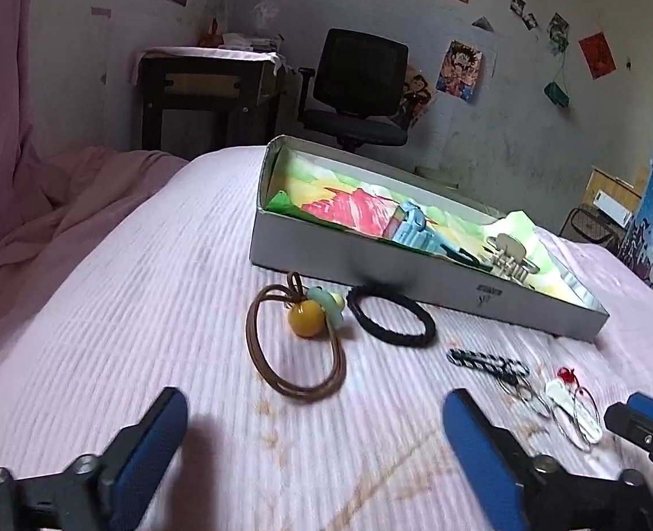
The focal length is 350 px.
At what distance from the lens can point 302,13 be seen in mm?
1666

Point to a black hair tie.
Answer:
(389, 317)

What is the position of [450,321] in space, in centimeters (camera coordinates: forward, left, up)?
(22.2, -8.3, -3.6)

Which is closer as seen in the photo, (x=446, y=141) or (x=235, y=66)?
(x=235, y=66)

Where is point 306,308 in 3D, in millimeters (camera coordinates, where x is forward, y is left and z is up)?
(166, 10, -20)

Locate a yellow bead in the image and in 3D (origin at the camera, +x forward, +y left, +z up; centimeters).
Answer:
[304, 320], at (16.4, 1.0, -2.6)

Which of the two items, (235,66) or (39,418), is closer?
(39,418)

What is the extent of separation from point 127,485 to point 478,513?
11.6 centimetres

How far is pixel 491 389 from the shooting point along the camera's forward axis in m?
0.169

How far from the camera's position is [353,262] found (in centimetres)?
21.4

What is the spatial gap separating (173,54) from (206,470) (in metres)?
1.041

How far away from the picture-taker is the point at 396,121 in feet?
6.683

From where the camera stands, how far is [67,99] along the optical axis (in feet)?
1.812

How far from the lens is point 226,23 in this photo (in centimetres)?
141.0

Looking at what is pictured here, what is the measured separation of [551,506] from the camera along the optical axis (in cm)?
4.8

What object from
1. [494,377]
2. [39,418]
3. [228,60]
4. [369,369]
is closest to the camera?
[39,418]

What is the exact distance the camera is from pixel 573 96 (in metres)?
1.870

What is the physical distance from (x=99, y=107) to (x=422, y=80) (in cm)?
184.1

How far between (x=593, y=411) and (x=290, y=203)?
10.15 inches

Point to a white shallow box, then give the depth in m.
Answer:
(378, 277), 0.221 m
